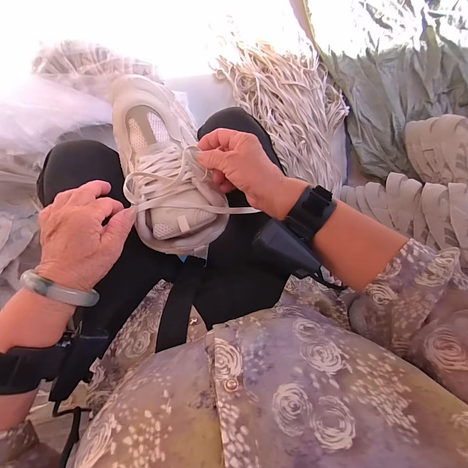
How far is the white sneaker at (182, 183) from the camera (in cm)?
37.0
